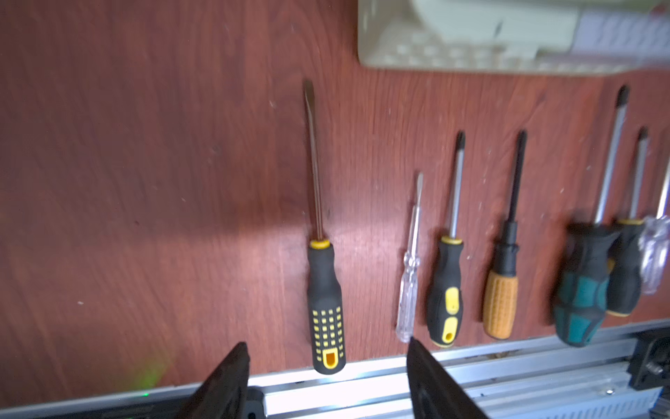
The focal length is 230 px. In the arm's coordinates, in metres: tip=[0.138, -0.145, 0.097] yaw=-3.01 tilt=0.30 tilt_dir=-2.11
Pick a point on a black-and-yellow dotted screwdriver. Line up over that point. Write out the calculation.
Black-and-yellow dotted screwdriver: at (325, 289)
Going straight down, the gripper lands at: (312, 263)
Error right in the picture: about 0.008 m
Error up in the picture: about -0.017 m
Picture right, in the arm's axes = (cos(yaw), sin(yaw)) = (cos(-3.01), sin(-3.01)) = (-0.991, -0.131)
Picture up, in the arm's axes = (-sin(yaw), cos(yaw)) = (0.131, -0.991)
Move = error right * picture right + error up * picture up = 0.008 * (-0.991, -0.131) + (-0.017) * (0.131, -0.991) = (-0.010, 0.016) m
Target = tip + move = (0.138, -0.145) + (-0.010, 0.016) = (0.128, -0.129) m
Distance to move = sqrt((-0.010)^2 + 0.016^2) = 0.019 m
Lined up before moving (within 0.02 m)? 0.019 < 0.02, so yes
